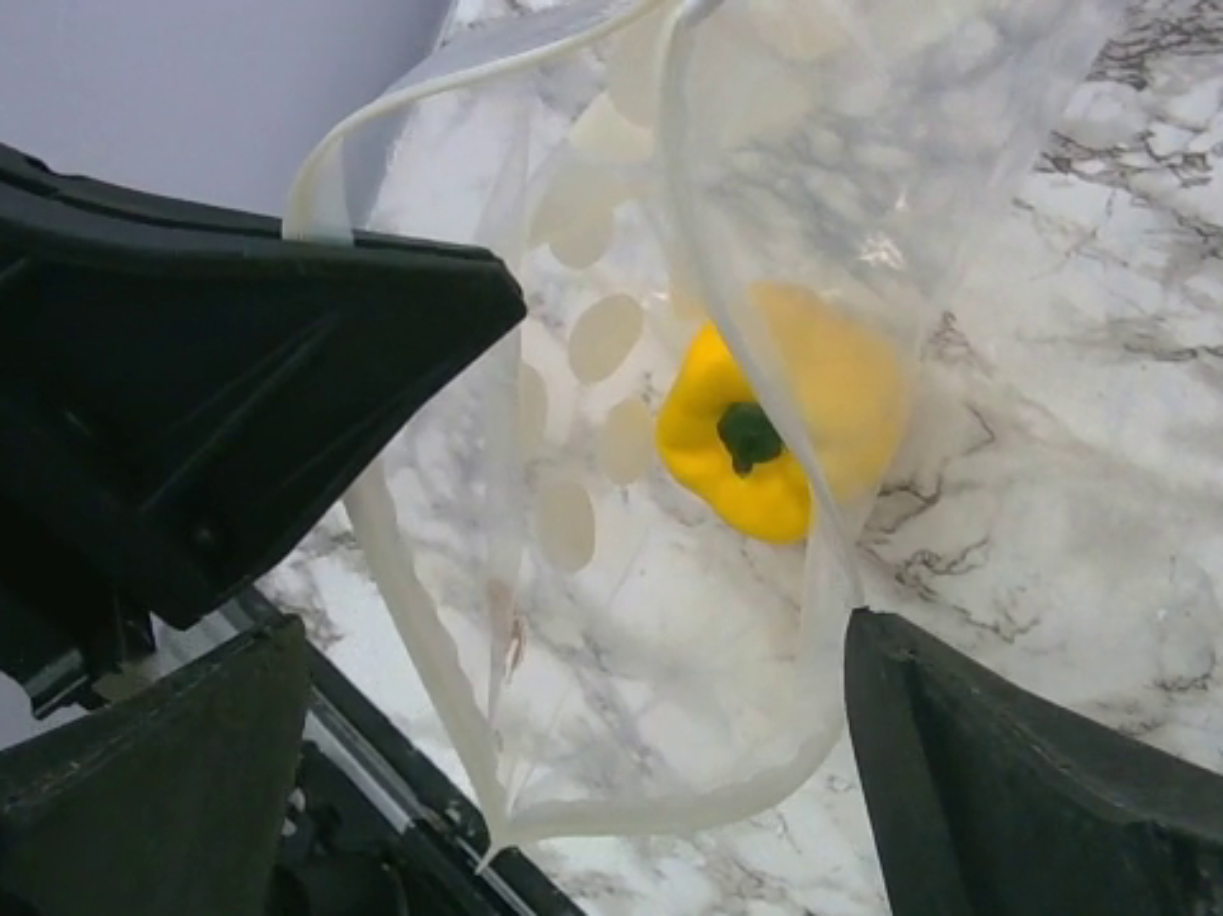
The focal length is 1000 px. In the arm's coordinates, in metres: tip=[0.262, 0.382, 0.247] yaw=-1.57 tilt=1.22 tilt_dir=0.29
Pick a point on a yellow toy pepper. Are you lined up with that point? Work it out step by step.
Yellow toy pepper: pixel (720, 446)
Spot straight below the gripper: (1044, 703)
Error right in the image ≈ -0.067 m
Error up in the image ≈ 0.081 m
Image right, in the arm's axes = (cos(yaw), sin(yaw)) = (cos(-1.57), sin(-1.57)) = (0.001, -1.000)
Image up, in the arm's axes = (-sin(yaw), cos(yaw)) = (1.000, 0.001)
Move = error right × image right + error up × image up = -0.067 × (0.001, -1.000) + 0.081 × (1.000, 0.001) = (0.081, 0.067) m
Goal = tip + move = (0.262, 0.382) + (0.081, 0.067) = (0.343, 0.449) m
Distance to move = √(0.081² + 0.067²) = 0.105 m
Lined up (within 0.02 m)? 0.105 ≥ 0.02, so no
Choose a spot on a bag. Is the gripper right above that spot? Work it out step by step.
Bag: pixel (748, 192)
Spot straight below the gripper: (1044, 703)
Error right in the image ≈ -0.094 m
Error up in the image ≈ 0.219 m
Image right, in the arm's axes = (cos(yaw), sin(yaw)) = (cos(-1.57), sin(-1.57)) = (0.001, -1.000)
Image up, in the arm's axes = (-sin(yaw), cos(yaw)) = (1.000, 0.001)
Move = error right × image right + error up × image up = -0.094 × (0.001, -1.000) + 0.219 × (1.000, 0.001) = (0.219, 0.094) m
Goal = tip + move = (0.262, 0.382) + (0.219, 0.094) = (0.481, 0.476) m
Distance to move = √(0.219² + 0.094²) = 0.238 m
Lined up (within 0.02 m)? 0.238 ≥ 0.02, so no
